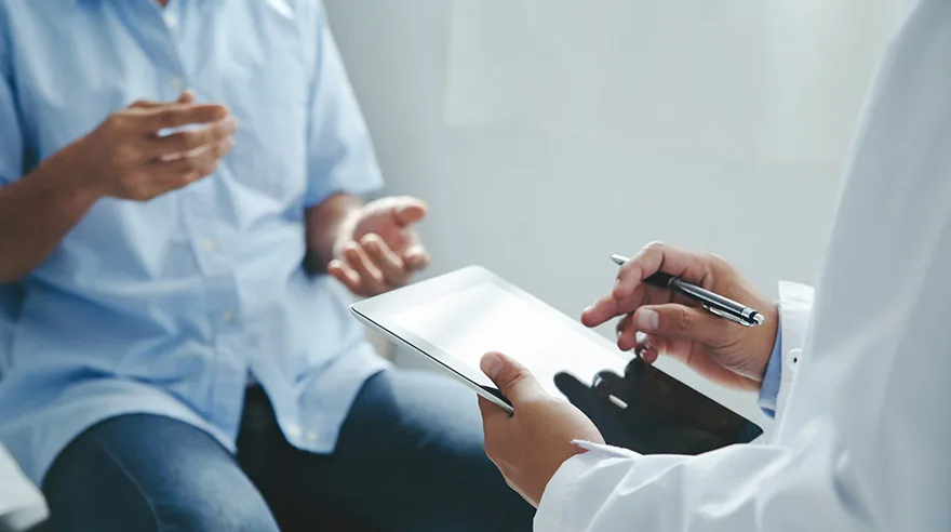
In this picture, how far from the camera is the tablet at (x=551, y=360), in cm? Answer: Around 76.0 centimeters.
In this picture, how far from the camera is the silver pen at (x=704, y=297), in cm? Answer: Around 72.5 centimeters.
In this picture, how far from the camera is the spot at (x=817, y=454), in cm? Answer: Around 51.0 centimeters.
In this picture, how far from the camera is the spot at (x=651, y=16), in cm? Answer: Around 103.7 centimeters.
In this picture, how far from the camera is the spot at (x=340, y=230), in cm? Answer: Around 100.8 centimeters.
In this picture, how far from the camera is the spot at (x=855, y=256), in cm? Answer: Around 51.1 centimeters.
